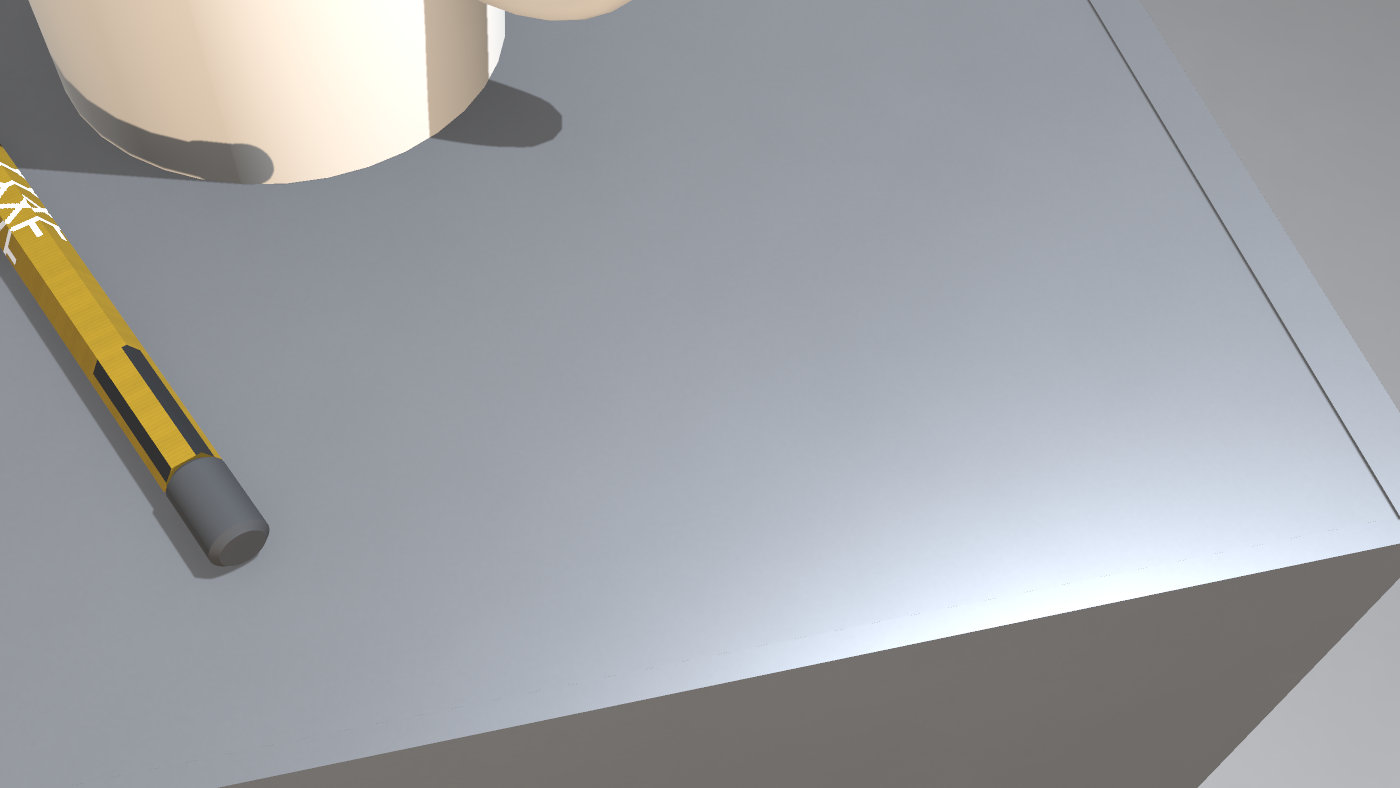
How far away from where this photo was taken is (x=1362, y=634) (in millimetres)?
1398

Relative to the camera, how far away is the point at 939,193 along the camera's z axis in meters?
0.234

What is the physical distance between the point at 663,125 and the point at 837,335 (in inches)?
2.01

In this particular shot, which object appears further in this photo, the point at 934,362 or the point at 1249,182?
the point at 1249,182

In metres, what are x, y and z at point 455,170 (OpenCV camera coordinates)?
(-0.040, -0.036, 0.231)

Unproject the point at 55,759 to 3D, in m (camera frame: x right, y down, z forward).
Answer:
(-0.077, 0.044, 0.171)

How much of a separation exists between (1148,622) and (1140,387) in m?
0.035

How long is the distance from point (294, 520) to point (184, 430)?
0.061ft

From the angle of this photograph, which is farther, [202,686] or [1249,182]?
[1249,182]

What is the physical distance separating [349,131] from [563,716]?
0.100 meters

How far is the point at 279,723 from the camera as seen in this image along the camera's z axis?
175 mm

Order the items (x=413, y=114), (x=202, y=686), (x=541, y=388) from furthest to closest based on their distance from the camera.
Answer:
(x=413, y=114) > (x=541, y=388) > (x=202, y=686)

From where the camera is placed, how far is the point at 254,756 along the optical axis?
6.81 inches

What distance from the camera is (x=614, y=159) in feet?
0.769

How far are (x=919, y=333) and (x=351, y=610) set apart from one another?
3.64 inches

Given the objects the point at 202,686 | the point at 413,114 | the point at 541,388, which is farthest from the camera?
the point at 413,114

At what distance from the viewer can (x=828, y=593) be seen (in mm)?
190

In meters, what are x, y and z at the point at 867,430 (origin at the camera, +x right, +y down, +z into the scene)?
(0.024, 0.005, 0.206)

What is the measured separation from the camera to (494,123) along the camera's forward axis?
0.237m

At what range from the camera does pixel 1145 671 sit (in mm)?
218

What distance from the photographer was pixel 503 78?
244 millimetres

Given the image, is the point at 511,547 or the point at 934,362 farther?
the point at 934,362

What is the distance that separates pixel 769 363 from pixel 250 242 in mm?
82
